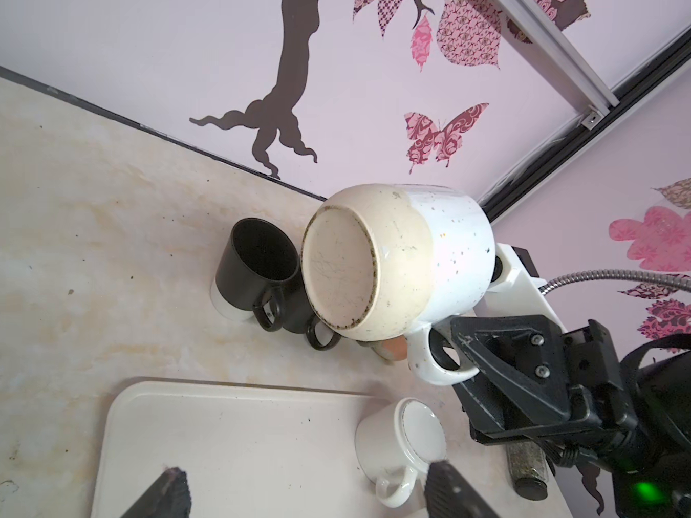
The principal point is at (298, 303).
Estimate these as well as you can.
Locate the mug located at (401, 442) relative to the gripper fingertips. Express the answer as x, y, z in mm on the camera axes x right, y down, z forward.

(107, 106, 290)

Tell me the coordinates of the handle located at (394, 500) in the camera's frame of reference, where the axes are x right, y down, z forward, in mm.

(96, 213, 375)

